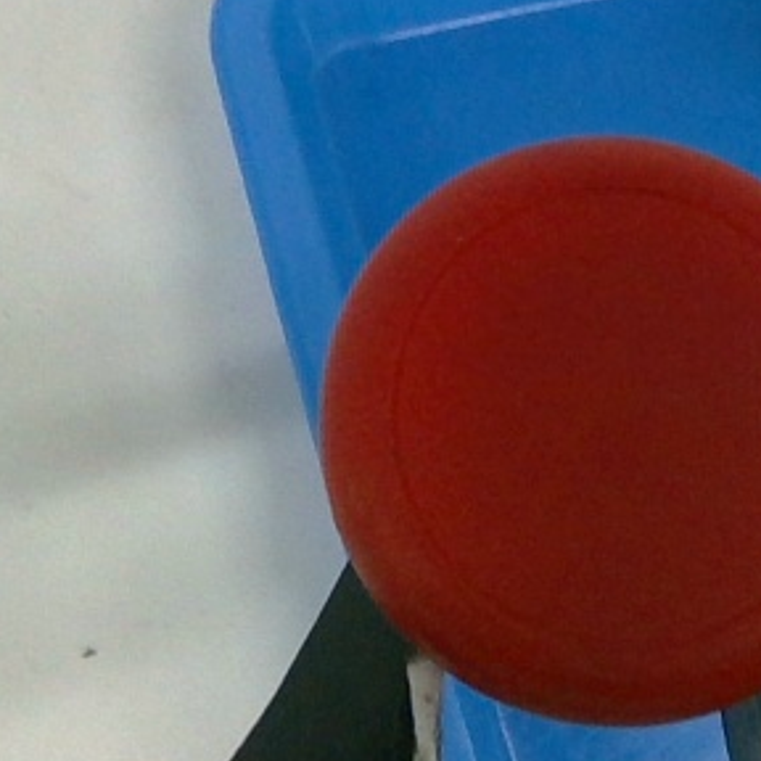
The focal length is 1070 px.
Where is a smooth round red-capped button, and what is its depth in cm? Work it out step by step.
Position in the image: (611, 405)
Edges: (613, 138), (613, 722)
Apparent size = 722 − 138 = 584 px
Actual size ≈ 3.7 cm
Distance = focal length × actual size / apparent size = 1070 × 3.7 / 584 = 6.8 cm
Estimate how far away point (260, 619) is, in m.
0.240
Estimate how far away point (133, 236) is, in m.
0.262
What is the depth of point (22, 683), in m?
0.229
